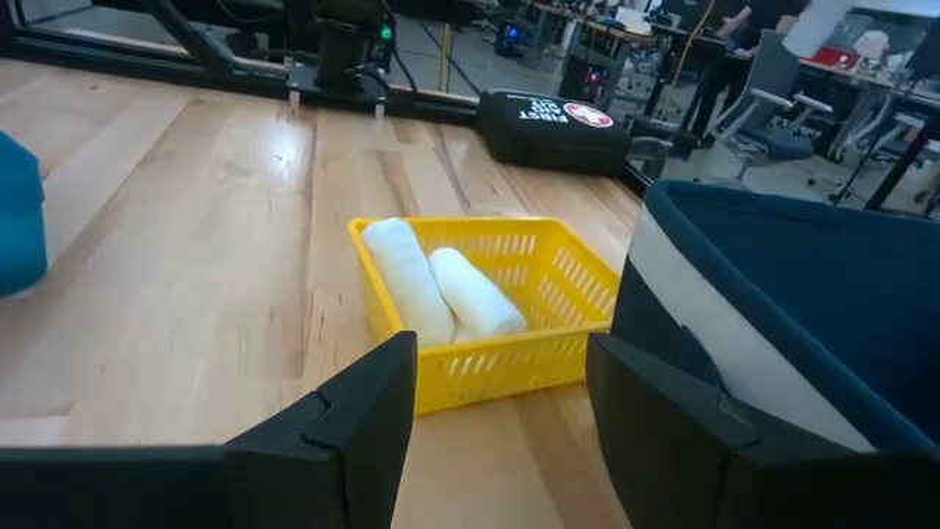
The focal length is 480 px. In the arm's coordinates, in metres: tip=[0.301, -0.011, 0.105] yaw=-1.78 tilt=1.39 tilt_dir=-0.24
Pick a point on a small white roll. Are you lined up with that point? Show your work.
Small white roll: at (389, 237)
Spot straight below the gripper: below the image
Gap right in the image ≈ -0.041 m
Gap up in the image ≈ 0.150 m
Image right, in the arm's axes = (cos(yaw), sin(yaw)) = (cos(-1.78), sin(-1.78)) = (-0.208, -0.978)
Image up, in the arm's axes = (-sin(yaw), cos(yaw)) = (0.978, -0.208)
Move = gap right × image right + gap up × image up = -0.041 × (-0.208, -0.978) + 0.150 × (0.978, -0.208) = (0.155, 0.009) m
Goal = tip + move = (0.301, -0.011) + (0.155, 0.009) = (0.456, -0.002) m
Length of the move = √(0.155² + 0.009²) = 0.155 m
Lined up (within 0.02 m)? 0.155 ≥ 0.02, so no
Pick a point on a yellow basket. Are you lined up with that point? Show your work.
Yellow basket: at (552, 276)
Spot straight below the gripper: below the image
Gap right in the image ≈ 0.072 m
Gap up in the image ≈ 0.202 m
Image right, in the arm's axes = (cos(yaw), sin(yaw)) = (cos(-1.78), sin(-1.78)) = (-0.208, -0.978)
Image up, in the arm's axes = (-sin(yaw), cos(yaw)) = (0.978, -0.208)
Move = gap right × image right + gap up × image up = 0.072 × (-0.208, -0.978) + 0.202 × (0.978, -0.208) = (0.183, -0.112) m
Goal = tip + move = (0.301, -0.011) + (0.183, -0.112) = (0.484, -0.123) m
Length of the move = √(0.183² + (-0.112)²) = 0.215 m
Lined up (within 0.02 m)? 0.215 ≥ 0.02, so no
